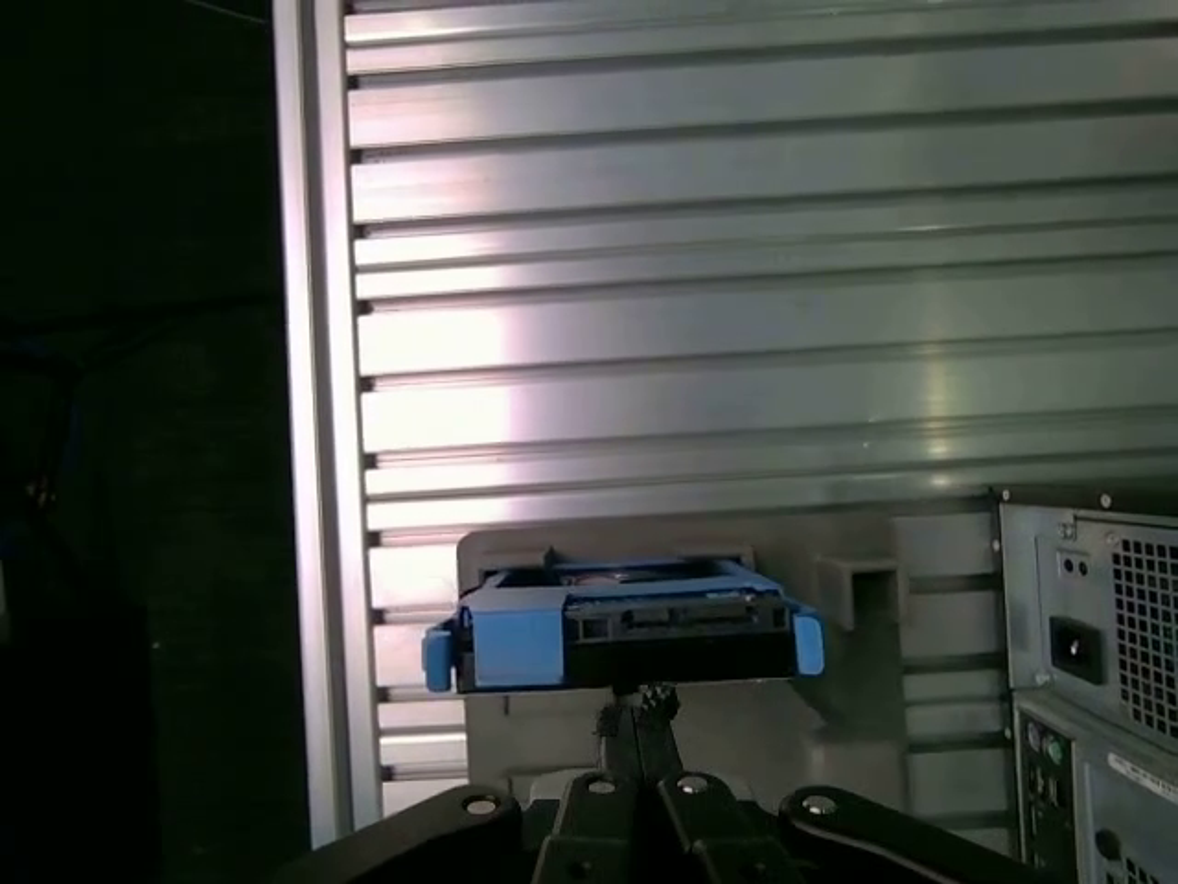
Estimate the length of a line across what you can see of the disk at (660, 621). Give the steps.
Actual size: about 11.1 cm
Endpoints: (430, 631), (816, 615)
Size in the image = sqrt((816 - 430)^2 + (631 - 615)^2) = 386 px
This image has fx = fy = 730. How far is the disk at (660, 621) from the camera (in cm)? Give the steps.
Distance from the camera = focal length * actual size / size in the image = 730 * 11.1 / 386 = 21.0 cm
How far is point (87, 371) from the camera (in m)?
1.16
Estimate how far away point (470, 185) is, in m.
0.38
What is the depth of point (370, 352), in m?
0.38
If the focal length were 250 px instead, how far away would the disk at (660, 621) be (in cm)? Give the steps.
Distance from the camera = focal length * actual size / size in the image = 250 * 11.1 / 386 = 7.2 cm
